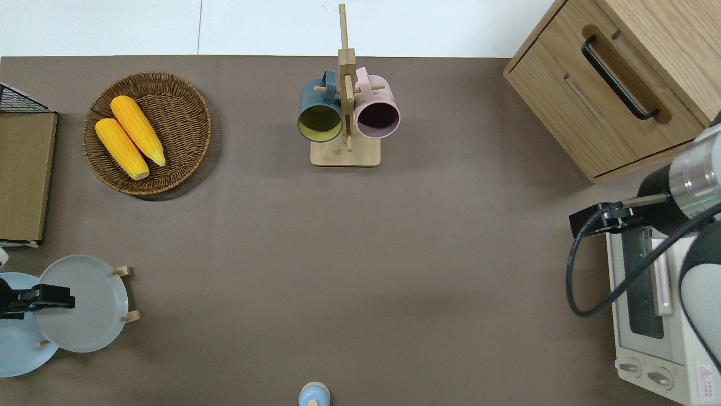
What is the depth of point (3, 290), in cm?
57.3
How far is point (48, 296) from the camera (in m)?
0.610
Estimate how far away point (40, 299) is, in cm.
59.7
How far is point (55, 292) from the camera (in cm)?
62.4
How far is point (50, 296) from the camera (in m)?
0.613
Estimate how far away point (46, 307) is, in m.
0.636
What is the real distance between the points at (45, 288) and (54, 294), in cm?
1.9
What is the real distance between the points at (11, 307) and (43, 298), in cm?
5.1
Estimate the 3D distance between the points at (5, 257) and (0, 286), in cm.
6.8
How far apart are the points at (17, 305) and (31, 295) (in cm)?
2.8
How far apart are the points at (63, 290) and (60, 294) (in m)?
0.011
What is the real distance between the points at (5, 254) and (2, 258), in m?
0.006
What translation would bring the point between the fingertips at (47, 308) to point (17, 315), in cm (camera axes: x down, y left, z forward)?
0.9, 3.9, -1.5
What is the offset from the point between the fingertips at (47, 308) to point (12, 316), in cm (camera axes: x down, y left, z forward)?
0.8, 3.8, -2.5
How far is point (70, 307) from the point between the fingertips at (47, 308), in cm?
4.9
